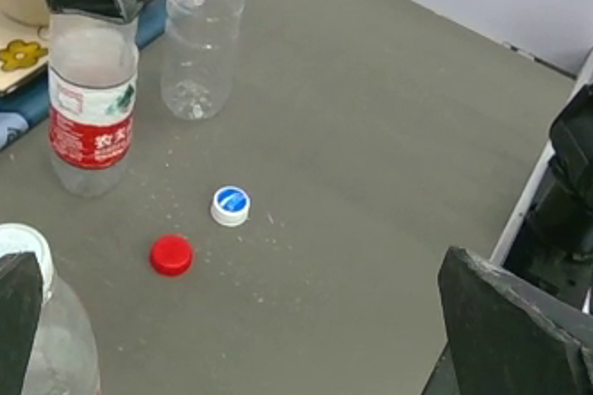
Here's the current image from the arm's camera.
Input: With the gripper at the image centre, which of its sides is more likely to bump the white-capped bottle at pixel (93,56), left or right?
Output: left
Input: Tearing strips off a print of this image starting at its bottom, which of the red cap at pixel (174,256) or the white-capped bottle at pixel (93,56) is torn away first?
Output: the red cap
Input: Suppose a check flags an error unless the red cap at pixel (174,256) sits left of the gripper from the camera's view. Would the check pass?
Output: yes
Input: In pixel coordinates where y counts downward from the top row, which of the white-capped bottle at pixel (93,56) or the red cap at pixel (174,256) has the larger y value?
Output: the red cap
